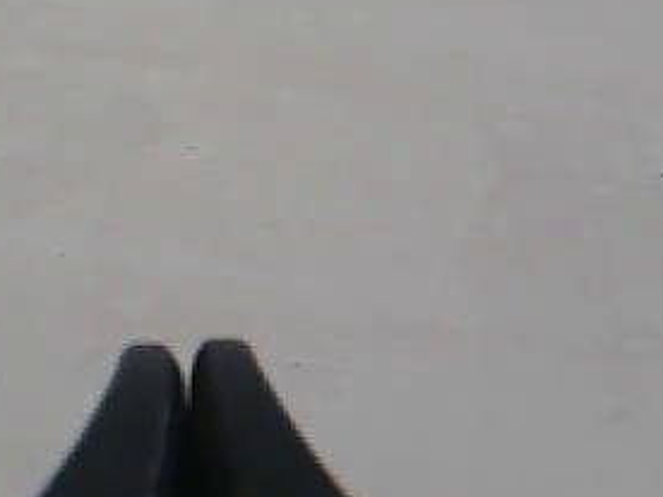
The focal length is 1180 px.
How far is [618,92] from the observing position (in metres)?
0.511

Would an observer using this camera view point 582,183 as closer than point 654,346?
No

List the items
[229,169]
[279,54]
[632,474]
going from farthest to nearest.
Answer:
[279,54] > [229,169] > [632,474]

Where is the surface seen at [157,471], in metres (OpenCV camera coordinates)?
(-0.013, 0.017, 0.092)

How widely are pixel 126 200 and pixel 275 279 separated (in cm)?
6.0

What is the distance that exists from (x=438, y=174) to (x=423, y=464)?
13.5 cm

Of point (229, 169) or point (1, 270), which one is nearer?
point (1, 270)

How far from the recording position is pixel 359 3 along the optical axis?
533 mm

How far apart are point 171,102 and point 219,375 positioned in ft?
1.157

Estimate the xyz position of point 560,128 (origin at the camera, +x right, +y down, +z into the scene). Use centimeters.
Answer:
(9.1, -4.8, 48.4)

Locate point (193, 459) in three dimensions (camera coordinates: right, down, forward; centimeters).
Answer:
(-1.1, 1.7, 9.7)

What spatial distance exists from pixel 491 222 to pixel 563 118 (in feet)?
0.268

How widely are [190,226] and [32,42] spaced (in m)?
0.124

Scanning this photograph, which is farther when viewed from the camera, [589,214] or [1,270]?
[589,214]

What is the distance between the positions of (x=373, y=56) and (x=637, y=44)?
128 mm

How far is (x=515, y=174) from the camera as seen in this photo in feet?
1.491

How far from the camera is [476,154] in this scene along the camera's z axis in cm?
45.9

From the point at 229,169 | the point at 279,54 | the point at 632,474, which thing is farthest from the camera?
the point at 279,54

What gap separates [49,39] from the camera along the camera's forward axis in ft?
1.537

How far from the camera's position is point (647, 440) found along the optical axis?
36.8 centimetres

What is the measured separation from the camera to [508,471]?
0.349 m

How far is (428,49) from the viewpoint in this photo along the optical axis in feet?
1.681

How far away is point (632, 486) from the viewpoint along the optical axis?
0.354 metres
